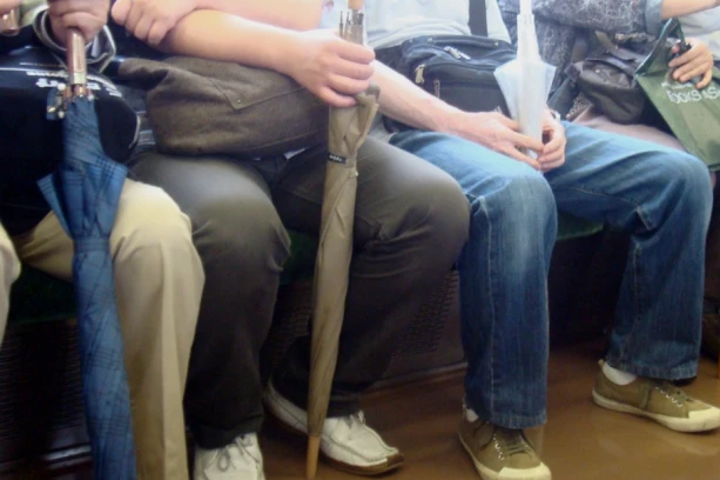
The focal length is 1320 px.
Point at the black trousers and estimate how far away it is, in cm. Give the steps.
Position in the image: (260, 250)
Opposite edges: (192, 348), (445, 174)
Apparent size = √((445 − 192)² + (348 − 174)²) = 307 px
True size ≈ 51.3 cm
Distance from the camera = focal length × true size / apparent size = 1320 × 51.3 / 307 = 220.6 cm
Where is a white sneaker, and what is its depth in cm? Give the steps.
Position in the image: (340, 438)
Opposite edges: (263, 399), (397, 467)
Apparent size = √((397 − 263)² + (467 − 399)²) = 150 px
True size ≈ 26.1 cm
Distance from the camera = focal length × true size / apparent size = 1320 × 26.1 / 150 = 229.7 cm
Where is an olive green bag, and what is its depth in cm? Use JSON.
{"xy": [699, 107], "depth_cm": 274.7}
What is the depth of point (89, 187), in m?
1.919
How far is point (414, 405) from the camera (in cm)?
256.2
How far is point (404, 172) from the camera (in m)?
2.236
